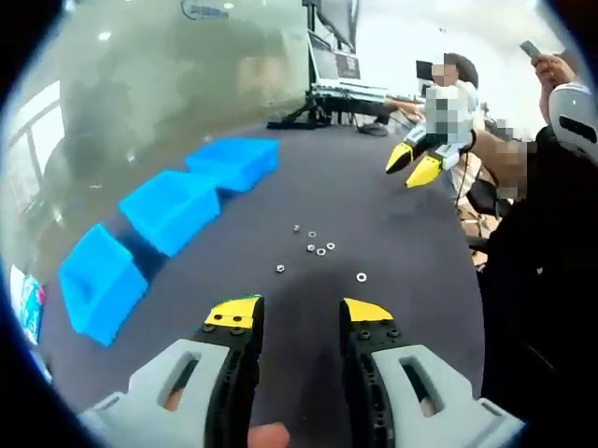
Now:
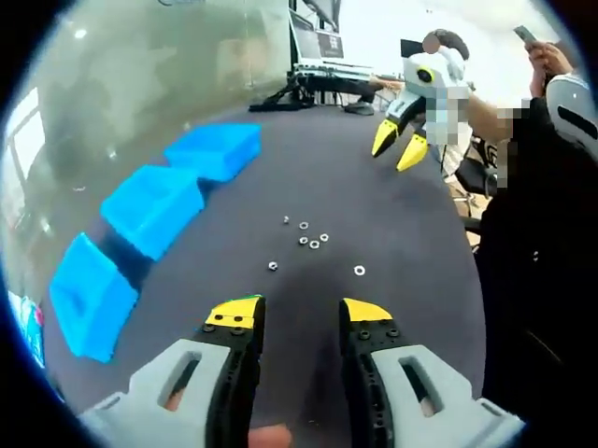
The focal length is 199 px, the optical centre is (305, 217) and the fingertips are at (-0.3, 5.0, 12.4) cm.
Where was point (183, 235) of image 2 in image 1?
[198, 237]
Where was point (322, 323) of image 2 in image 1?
[324, 325]
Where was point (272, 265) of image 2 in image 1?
[279, 268]
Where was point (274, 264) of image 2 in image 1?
[281, 267]
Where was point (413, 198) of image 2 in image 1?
[421, 215]
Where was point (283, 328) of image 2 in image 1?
[284, 328]
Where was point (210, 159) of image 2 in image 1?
[229, 169]
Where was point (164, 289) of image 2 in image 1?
[175, 284]
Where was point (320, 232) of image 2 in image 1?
[326, 241]
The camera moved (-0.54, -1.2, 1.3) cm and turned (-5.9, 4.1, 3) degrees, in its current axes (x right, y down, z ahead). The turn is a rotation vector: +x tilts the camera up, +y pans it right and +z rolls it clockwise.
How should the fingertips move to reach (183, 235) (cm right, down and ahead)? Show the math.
Same point in image 1: (198, 237)
Lens distortion: large, but it has little effect on this depth
Without the rotation = (198, 237) rotated by (5.9, -4.1, -3) degrees = (180, 223)
Shift in y = 223 - 235 = -12 px
Pixels from centre = 223 - 217 = 6 px
Depth = (focal length × move down - pixels from centre × move ahead) / shift = (199 × (-1.2) - 6 × 1.3) / (-12) = (-238.8 - 7.8) / (-12) = -246.6 / (-12) = 20.6 cm
Right of the camera ≈ -14.6 cm
Down from the camera ≈ 2.2 cm
Offset = (right, down, depth) - fingertips = (-14.6, 2.2, 20.6) - (-0.3, 5.0, 12.4) = (-14.3, -2.8, 8.2) cm
Between the fingers? no
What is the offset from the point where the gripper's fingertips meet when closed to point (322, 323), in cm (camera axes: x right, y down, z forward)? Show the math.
Same point in image 1: (324, 325)
Lens distortion: large, but it has little effect on this depth
Without the rotation = (324, 325) rotated by (5.9, -4.1, -3) degrees = (314, 299)
Shift in y = 299 - 323 = -24 px
Pixels from centre = 299 - 217 = 82 px
Depth = (focal length × move down - pixels from centre × move ahead) / shift = (199 × (-1.2) - 82 × 1.3) / (-24) = (-238.8 - 106.6) / (-24) = -345.4 / (-24) = 14.4 cm
Right of the camera ≈ 1.4 cm
Down from the camera ≈ 8.6 cm
Offset = (right, down, depth) - fingertips = (1.4, 8.6, 14.4) - (-0.3, 5.0, 12.4) = (1.7, 3.6, 2.0) cm
Between the fingers? no
